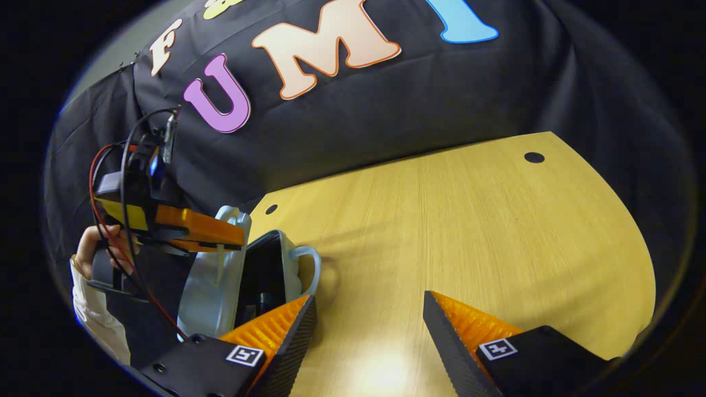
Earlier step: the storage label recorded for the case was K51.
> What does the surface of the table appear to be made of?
It appears to be made of wood or a wood-effect material.
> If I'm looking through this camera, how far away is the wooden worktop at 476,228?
About 14.4 inches.
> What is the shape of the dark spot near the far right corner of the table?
Round or oval.
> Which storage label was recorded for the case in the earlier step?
The recorded storage label was K51.
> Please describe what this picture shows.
A wide-angle view shows a table with a light blue-grey open case on its left side, a hand-held gripper reaching towards the case, another gripper's jaws at the bottom edge, and colourful letters on a dark cloth behind.
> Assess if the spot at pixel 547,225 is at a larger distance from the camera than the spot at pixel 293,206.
No.
